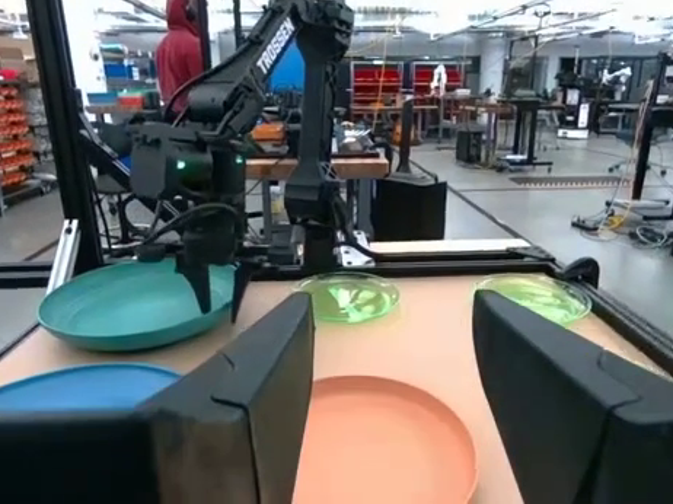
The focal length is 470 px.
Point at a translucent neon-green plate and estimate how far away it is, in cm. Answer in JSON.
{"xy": [536, 292], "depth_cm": 68.2}
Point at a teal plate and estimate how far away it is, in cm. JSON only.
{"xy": [126, 308], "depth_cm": 64.0}
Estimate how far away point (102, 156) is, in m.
0.70
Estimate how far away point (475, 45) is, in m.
4.86
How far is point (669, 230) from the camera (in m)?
3.55
